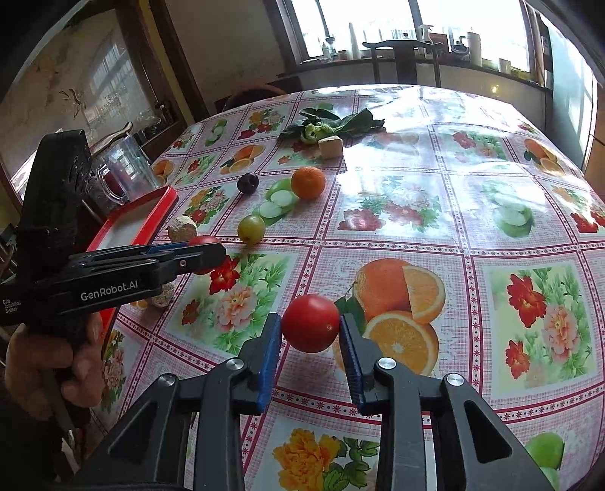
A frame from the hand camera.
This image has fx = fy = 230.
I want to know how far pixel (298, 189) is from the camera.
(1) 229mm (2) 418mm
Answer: (1)
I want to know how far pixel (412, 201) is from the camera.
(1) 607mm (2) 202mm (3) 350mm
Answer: (2)
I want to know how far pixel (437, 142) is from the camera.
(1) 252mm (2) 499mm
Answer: (1)
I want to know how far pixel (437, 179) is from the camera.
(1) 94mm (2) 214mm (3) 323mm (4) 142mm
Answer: (2)
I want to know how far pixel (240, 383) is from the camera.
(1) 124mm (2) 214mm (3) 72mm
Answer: (3)
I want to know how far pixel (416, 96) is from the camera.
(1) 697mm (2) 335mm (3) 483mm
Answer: (2)
